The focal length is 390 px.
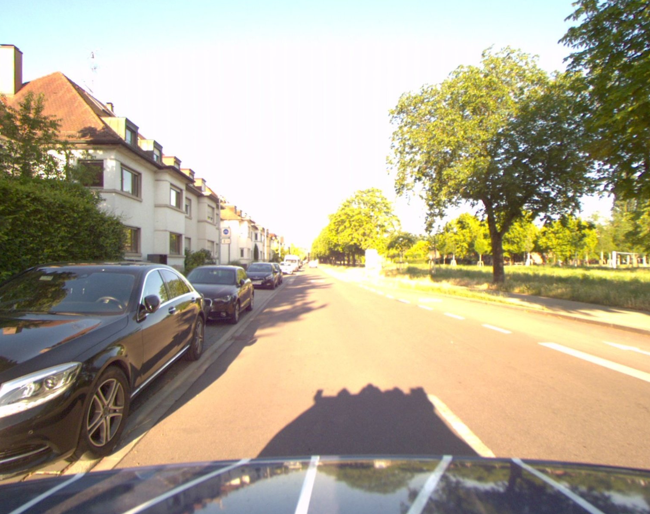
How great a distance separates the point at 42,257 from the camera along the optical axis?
8.30m

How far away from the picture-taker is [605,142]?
992cm

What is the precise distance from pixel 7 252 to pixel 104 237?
11.2 ft

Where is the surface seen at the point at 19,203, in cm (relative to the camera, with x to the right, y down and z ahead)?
(-617, -106, 774)

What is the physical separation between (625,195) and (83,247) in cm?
1309

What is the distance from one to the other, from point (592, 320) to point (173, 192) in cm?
2447

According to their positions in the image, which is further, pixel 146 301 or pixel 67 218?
pixel 67 218

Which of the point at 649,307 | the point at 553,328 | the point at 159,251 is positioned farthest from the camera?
the point at 159,251

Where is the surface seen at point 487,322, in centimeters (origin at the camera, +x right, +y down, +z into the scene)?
(406, 163, 985)

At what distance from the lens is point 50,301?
162 inches

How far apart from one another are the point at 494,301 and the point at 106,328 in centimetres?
1194

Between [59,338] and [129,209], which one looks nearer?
[59,338]

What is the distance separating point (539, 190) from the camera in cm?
1672

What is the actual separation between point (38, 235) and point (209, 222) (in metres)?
24.8

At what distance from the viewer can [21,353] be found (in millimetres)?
2988

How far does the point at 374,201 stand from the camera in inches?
2197

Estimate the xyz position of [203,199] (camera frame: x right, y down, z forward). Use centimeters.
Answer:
(-1011, -476, 3225)

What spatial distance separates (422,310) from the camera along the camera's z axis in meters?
12.2

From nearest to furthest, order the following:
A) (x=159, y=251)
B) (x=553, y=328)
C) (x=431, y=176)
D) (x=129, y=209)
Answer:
(x=553, y=328) → (x=431, y=176) → (x=129, y=209) → (x=159, y=251)

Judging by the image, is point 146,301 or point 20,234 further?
point 20,234

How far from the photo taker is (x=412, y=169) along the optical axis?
19.2 m

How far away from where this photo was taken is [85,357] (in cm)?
307

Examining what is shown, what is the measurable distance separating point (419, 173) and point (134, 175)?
53.6ft
